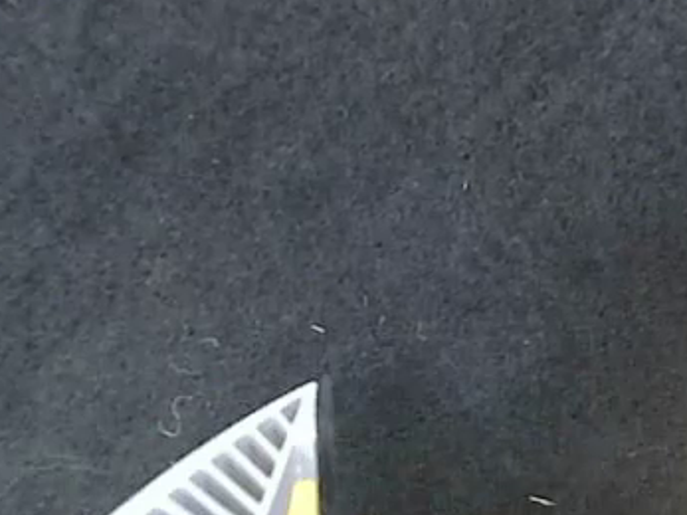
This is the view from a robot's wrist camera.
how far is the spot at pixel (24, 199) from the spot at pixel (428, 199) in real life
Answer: 6.4 cm.
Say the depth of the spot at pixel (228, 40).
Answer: 14.7 cm.
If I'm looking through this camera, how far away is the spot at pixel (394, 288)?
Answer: 15.1 cm.
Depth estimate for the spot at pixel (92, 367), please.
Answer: 14.3 cm.
